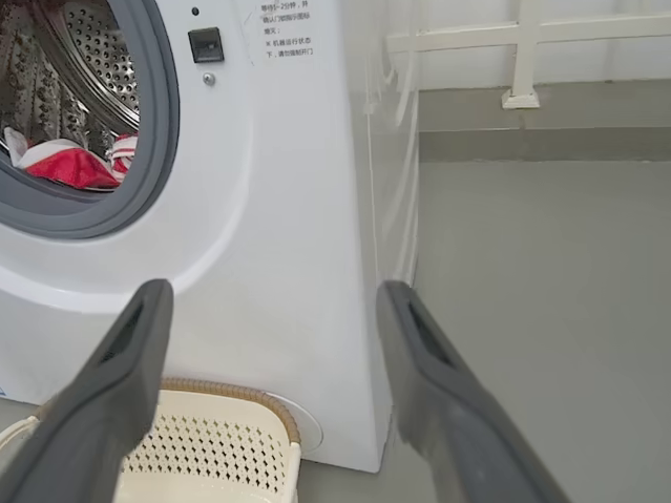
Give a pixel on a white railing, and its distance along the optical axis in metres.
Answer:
[637,25], 1.033 metres

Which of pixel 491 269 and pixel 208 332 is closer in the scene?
pixel 208 332

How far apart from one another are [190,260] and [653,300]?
2.085 ft

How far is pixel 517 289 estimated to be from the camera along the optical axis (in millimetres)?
801

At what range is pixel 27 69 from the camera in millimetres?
602

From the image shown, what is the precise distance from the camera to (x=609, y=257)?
83.9cm

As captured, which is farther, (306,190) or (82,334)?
(82,334)

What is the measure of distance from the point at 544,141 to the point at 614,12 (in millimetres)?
283

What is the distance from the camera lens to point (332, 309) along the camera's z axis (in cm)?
42.4

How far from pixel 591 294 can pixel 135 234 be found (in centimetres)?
63.1

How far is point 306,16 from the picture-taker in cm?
28.7

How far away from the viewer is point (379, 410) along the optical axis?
49.8cm

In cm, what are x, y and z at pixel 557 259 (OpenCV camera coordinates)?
(33.3, 1.1, 84.5)

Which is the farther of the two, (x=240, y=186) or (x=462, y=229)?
(x=462, y=229)

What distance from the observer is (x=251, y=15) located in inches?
11.45

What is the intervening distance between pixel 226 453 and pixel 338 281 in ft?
0.873

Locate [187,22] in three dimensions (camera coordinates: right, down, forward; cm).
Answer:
(-9.6, -15.1, 31.7)

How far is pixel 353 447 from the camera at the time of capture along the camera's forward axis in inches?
21.19
